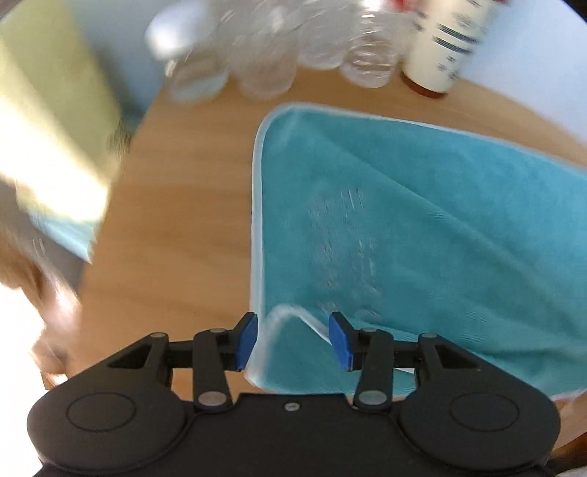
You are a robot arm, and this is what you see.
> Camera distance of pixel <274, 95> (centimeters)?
27.7 cm
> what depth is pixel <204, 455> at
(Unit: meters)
0.040 m
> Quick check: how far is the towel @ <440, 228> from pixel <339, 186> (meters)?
0.103 m
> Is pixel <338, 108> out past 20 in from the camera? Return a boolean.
false
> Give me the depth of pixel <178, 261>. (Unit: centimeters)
22.7 cm
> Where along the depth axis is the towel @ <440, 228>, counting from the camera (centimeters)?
23.3 cm
